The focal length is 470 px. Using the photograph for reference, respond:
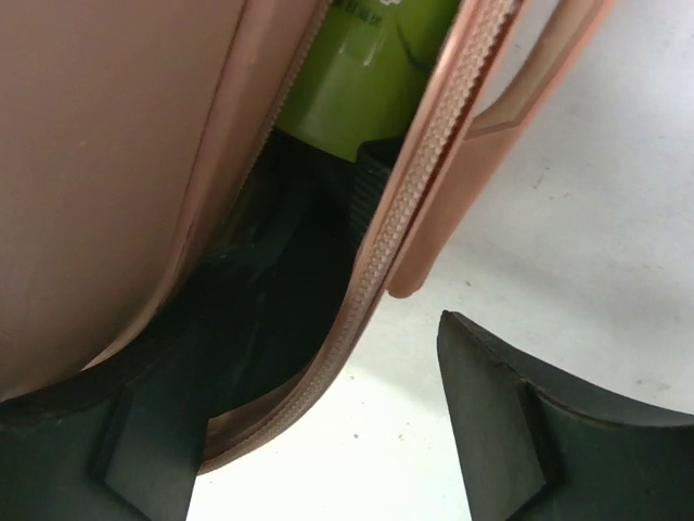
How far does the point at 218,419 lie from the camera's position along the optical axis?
13.1cm

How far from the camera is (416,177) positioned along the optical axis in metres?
0.090

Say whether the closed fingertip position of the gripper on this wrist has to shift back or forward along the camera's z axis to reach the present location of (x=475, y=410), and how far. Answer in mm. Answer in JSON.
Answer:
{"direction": "back", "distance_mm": 37}

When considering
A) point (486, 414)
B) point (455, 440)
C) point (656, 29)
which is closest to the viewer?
point (486, 414)

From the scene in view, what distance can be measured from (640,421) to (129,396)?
79 mm

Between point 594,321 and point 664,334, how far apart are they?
2.8 cm

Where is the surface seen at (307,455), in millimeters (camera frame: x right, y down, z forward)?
(-23, 111, 268)

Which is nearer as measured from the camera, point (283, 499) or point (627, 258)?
point (627, 258)

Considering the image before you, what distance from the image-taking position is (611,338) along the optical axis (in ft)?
0.673

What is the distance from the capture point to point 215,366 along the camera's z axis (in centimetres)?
13.1

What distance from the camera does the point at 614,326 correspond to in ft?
0.666

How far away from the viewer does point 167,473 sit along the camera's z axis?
10.0cm

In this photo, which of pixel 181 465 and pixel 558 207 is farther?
pixel 558 207

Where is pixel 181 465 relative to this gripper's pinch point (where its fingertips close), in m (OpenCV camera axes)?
(-0.033, 0.030, -0.040)

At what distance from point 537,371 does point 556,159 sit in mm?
120

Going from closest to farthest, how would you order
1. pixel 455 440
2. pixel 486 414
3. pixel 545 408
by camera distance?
pixel 545 408 < pixel 486 414 < pixel 455 440

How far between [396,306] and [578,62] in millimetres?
124

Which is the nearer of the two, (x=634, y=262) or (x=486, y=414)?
(x=486, y=414)

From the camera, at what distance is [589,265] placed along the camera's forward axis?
0.197 m

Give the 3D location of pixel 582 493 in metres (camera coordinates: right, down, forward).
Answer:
(0.032, 0.032, 0.065)

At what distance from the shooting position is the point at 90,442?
69 millimetres

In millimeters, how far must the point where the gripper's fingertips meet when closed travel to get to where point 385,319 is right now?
82

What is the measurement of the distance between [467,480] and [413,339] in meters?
0.110

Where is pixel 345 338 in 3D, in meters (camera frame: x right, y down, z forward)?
(0.000, 0.018, 0.111)

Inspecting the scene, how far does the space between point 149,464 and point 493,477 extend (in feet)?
0.230

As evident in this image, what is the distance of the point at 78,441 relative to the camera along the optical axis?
65 mm

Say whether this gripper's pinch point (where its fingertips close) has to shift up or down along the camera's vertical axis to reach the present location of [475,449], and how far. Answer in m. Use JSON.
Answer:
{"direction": "down", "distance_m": 0.027}
